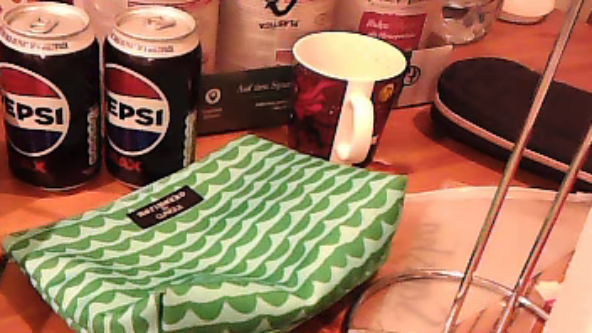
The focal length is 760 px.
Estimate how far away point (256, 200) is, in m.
0.482
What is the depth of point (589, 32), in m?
0.830
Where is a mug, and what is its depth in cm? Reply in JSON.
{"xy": [345, 89], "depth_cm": 53.5}
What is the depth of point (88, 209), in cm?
51.5
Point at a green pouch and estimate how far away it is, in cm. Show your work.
Location: (211, 251)
Edges: (69, 326), (406, 185)
Size in the image = sqrt((406 - 69)^2 + (326 - 185)^2) = 365 px
True size: about 21.9 cm
Depth = focal length * true size / size in the image = 760 * 21.9 / 365 = 45.6 cm
